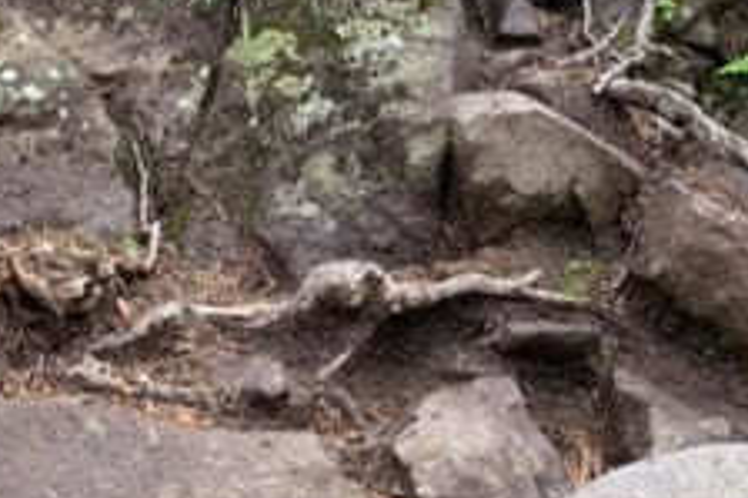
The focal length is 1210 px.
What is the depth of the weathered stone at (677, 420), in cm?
345.3
